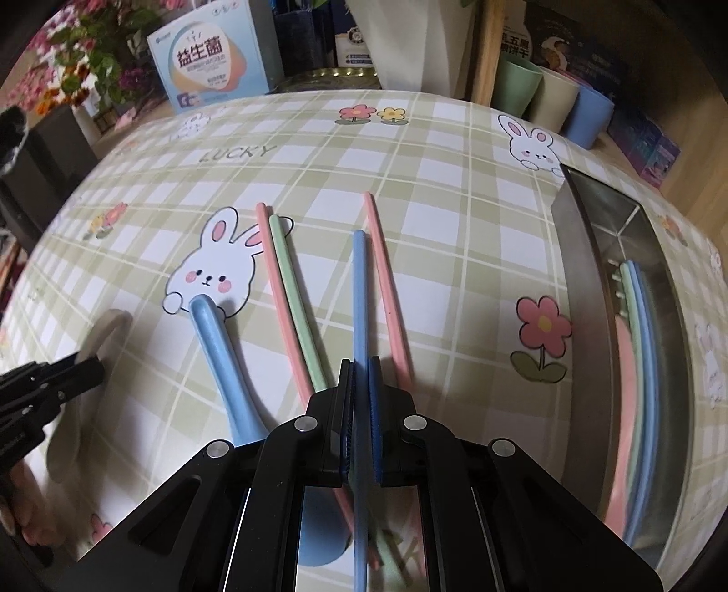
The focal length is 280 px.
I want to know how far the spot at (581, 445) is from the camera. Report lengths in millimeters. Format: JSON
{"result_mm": 89}

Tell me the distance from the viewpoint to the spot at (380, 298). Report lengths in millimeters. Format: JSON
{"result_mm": 149}

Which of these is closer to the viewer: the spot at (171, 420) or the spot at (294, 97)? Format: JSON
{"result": "spot at (171, 420)"}

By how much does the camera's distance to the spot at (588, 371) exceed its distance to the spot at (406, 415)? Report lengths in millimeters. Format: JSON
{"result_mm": 21}

